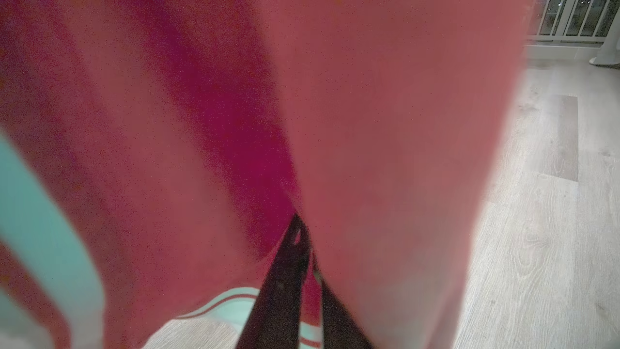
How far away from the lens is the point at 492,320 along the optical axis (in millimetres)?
561

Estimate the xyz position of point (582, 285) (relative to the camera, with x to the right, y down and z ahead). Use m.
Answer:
(0.714, 0.289, 0.604)

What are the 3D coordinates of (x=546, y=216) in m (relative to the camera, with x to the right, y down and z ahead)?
(0.809, 0.145, 0.814)

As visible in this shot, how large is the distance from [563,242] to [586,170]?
0.557 metres

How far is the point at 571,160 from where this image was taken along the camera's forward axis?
1078 millimetres

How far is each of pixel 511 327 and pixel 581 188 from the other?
766mm

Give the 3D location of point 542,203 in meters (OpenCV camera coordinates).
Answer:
(0.846, 0.105, 0.868)

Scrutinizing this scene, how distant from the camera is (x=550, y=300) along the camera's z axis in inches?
22.94

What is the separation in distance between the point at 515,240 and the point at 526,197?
263 millimetres

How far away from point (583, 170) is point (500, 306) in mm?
903

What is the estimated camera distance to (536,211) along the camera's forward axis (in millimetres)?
841

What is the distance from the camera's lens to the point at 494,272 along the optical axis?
0.662 meters

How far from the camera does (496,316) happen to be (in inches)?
22.34

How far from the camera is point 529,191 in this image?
36.55 inches

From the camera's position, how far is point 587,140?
119.2cm

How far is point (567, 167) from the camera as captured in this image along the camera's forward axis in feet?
3.411

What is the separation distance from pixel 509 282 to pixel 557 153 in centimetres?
91.8
